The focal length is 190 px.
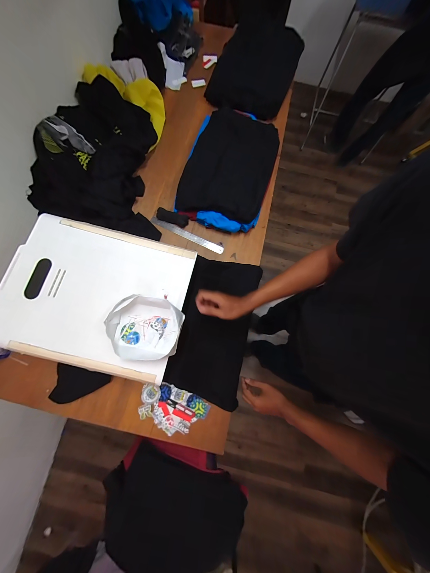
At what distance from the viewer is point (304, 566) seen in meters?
1.172

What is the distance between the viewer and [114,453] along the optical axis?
4.414 feet

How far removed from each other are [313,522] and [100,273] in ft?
6.424

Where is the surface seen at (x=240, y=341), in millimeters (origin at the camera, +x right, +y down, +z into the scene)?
(98, 209, 733)

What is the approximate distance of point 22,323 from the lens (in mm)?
524

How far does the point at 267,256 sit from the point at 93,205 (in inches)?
49.71

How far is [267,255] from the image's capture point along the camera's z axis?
5.246 ft

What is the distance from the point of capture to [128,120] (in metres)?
0.784

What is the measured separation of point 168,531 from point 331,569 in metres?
1.292

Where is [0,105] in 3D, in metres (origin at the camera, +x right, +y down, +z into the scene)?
(-0.760, -0.642, 0.677)

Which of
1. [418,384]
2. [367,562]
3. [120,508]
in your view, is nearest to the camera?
[418,384]

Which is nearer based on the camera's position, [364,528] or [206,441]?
[206,441]

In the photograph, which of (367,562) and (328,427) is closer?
(328,427)

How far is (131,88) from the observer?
0.762 metres

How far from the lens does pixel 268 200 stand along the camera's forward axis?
0.834 meters

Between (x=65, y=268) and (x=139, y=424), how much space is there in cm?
54.4

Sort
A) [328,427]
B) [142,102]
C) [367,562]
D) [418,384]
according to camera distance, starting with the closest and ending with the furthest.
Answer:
[418,384], [328,427], [142,102], [367,562]

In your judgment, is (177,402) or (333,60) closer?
(177,402)

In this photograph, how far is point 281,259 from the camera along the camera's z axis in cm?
160.7

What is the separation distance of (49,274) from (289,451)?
1713 millimetres

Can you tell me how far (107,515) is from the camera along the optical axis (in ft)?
2.274

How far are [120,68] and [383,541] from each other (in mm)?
2929

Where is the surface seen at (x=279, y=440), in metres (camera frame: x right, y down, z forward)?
(0.448, 1.073, 1.332)
